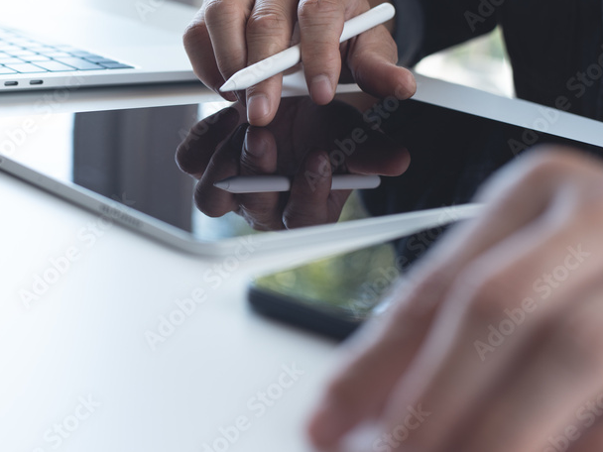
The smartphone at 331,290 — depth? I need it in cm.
70.1cm.
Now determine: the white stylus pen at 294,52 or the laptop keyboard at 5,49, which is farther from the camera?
The laptop keyboard sits farther back.
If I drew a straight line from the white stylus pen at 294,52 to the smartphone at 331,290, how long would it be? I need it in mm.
Around 312mm.
